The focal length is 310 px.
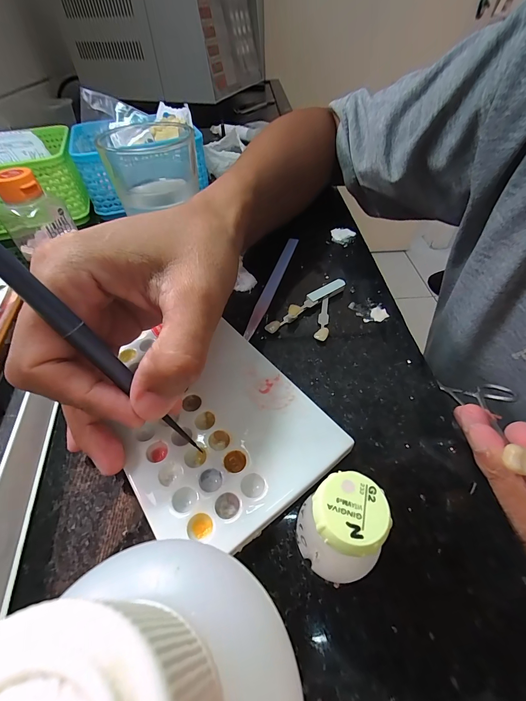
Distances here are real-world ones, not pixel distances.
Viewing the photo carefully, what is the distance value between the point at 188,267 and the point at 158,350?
1.49 inches

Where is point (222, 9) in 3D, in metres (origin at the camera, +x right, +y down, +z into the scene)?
(-0.088, -0.735, 0.663)

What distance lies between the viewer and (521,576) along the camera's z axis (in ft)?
0.39

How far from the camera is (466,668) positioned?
0.10 metres

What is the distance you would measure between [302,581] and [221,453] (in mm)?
61

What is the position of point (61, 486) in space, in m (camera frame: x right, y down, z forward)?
(-0.098, 0.066, 0.150)

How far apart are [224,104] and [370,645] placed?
3.096 ft

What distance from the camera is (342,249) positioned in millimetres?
287

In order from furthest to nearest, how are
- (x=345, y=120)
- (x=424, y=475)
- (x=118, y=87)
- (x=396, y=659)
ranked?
(x=118, y=87), (x=345, y=120), (x=424, y=475), (x=396, y=659)

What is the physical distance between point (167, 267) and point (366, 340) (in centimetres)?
13.8

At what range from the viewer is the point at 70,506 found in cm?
14.3

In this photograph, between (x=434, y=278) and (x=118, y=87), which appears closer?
(x=434, y=278)

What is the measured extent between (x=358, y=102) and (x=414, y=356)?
0.24 metres

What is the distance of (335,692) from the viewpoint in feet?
0.34

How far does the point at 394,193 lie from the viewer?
0.887 feet

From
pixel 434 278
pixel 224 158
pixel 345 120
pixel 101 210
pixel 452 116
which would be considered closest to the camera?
pixel 452 116

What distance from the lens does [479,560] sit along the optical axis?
0.405 ft

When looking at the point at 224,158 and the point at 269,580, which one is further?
the point at 224,158

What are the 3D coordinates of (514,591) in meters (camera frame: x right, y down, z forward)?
(0.096, 0.092, 0.117)

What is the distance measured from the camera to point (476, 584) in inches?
4.67

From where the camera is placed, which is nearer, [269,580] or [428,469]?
[269,580]

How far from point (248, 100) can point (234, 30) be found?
0.19 meters

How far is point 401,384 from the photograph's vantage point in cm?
18.3
